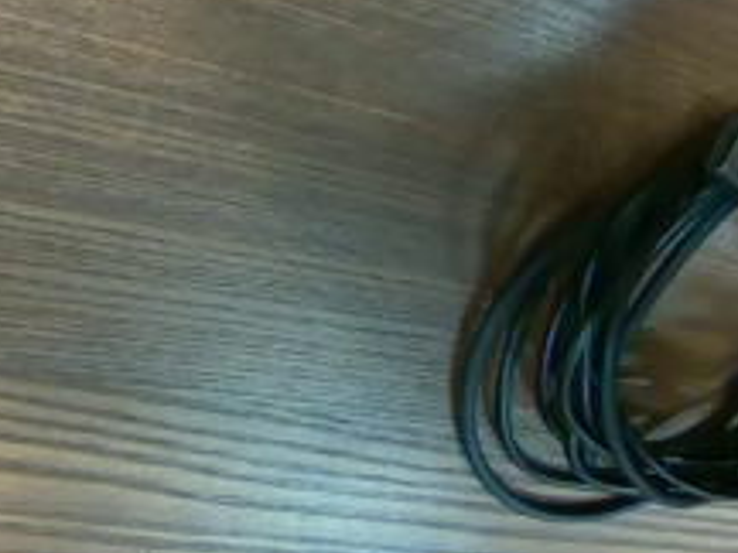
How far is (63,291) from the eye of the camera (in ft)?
0.698

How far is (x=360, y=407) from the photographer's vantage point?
26.0 cm

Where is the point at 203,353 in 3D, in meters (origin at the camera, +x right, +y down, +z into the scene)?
(-0.035, 0.016, 0.233)

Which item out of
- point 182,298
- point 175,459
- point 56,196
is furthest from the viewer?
point 175,459

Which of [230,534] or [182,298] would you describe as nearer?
[182,298]

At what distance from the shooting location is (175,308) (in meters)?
0.225

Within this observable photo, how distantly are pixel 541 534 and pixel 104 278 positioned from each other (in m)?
0.152

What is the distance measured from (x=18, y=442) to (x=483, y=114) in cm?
11.7

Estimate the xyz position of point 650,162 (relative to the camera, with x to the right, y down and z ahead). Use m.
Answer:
(0.064, -0.026, 0.257)

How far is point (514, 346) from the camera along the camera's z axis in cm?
26.7

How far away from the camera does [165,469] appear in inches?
9.66

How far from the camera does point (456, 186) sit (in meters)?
0.238

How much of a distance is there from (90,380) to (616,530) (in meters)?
0.166

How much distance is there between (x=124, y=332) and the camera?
22.3cm

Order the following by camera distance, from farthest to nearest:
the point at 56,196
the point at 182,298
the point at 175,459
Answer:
the point at 175,459 → the point at 182,298 → the point at 56,196

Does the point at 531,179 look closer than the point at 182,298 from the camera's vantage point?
No

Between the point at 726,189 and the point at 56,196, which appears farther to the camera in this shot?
the point at 726,189

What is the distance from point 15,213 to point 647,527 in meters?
0.209

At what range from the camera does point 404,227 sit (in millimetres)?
238

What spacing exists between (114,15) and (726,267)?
0.170 m

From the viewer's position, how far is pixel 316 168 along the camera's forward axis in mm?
222

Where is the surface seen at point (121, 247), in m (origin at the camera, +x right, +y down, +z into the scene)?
(-0.048, -0.006, 0.213)

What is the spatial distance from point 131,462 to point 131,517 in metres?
0.016
